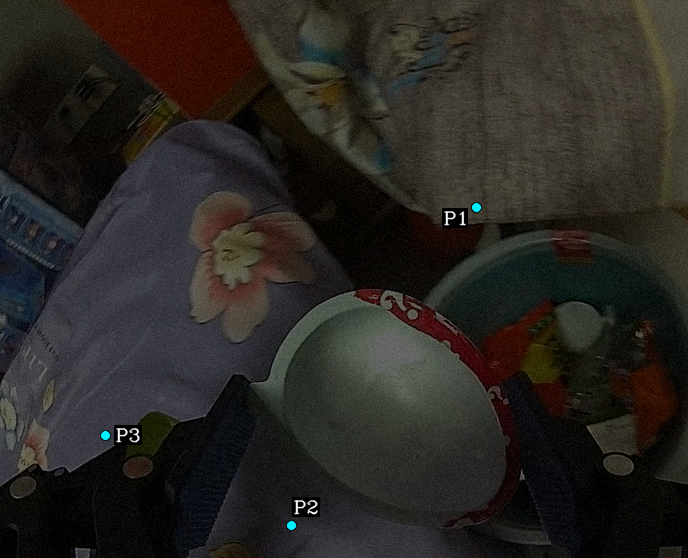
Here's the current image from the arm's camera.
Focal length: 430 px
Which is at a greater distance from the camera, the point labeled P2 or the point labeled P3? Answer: The point labeled P3.
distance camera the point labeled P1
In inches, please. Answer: ~13.8 inches.
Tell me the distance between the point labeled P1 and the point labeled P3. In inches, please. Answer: ~18.2 inches.
